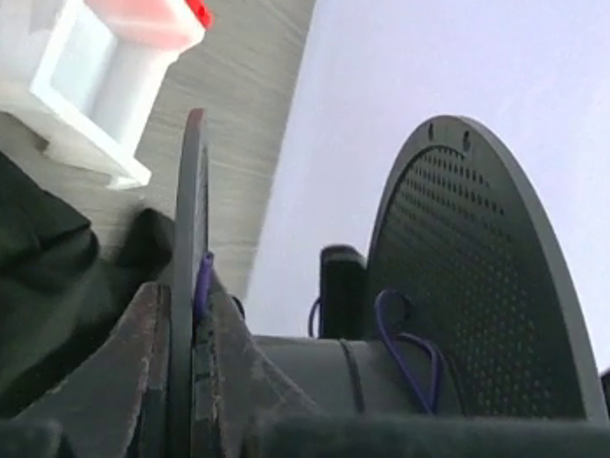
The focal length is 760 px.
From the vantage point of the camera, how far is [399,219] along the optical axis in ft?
0.646

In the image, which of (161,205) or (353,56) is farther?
(353,56)

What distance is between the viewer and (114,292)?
59.8cm

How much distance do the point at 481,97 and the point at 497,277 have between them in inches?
30.62

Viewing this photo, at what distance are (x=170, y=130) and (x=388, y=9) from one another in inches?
15.06

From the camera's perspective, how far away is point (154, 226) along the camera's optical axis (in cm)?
63.6

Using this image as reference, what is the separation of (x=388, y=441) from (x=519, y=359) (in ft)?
0.371

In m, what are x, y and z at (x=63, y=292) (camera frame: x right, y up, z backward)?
(-0.156, -0.041, -0.474)

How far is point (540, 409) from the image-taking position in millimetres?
135

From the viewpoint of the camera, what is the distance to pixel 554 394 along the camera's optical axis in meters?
0.131

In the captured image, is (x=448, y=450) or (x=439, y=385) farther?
(x=439, y=385)

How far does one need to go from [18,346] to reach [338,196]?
52.2 cm

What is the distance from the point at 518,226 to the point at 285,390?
70 millimetres

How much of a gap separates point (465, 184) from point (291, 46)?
2.484ft

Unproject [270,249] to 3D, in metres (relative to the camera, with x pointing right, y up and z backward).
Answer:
(-0.047, -0.025, -0.952)

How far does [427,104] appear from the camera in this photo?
91.1cm

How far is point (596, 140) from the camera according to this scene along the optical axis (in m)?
0.860

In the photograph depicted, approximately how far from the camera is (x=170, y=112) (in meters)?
0.662

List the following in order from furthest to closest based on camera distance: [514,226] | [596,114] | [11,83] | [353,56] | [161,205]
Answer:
[353,56] → [596,114] → [161,205] → [11,83] → [514,226]

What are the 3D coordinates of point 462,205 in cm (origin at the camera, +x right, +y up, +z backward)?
(3.2, 0.5, -16.6)

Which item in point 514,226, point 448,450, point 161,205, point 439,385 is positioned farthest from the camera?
point 161,205

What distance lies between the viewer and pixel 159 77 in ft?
1.837
